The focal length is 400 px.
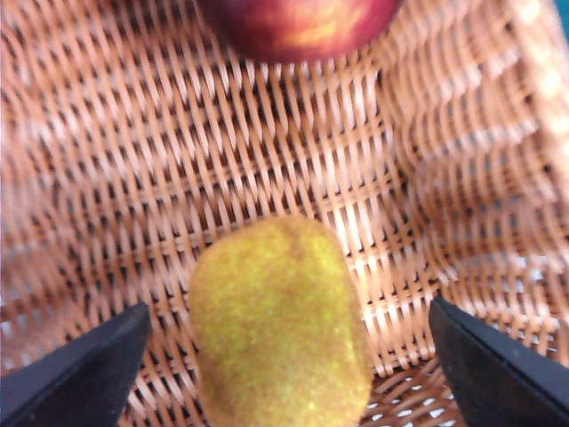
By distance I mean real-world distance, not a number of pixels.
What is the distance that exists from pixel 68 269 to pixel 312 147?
4.04 inches

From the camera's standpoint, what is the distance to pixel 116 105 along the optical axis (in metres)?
0.15

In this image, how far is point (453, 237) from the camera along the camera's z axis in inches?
5.88

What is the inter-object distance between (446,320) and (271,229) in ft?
0.18

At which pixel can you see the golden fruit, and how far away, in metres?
[280,325], 0.111 metres

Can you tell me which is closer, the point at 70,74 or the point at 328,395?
the point at 328,395

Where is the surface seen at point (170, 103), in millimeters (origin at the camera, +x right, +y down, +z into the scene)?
(-47, -43, 157)

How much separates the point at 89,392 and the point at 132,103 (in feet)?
0.35

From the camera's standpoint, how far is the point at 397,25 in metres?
0.15

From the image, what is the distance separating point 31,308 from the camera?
13.3 centimetres

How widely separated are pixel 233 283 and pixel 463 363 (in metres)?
0.06

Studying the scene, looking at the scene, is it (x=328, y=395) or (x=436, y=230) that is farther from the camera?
(x=436, y=230)

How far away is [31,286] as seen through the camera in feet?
0.44

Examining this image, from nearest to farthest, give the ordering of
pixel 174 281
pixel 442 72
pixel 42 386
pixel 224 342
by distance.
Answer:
pixel 42 386 → pixel 224 342 → pixel 442 72 → pixel 174 281

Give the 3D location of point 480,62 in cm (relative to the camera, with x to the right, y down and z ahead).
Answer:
(5.8, -4.6, 12.4)

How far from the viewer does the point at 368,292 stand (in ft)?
0.53

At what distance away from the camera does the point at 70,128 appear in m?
0.15

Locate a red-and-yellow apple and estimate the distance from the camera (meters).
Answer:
(299, 22), 0.118 meters

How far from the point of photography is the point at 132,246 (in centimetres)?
15.6
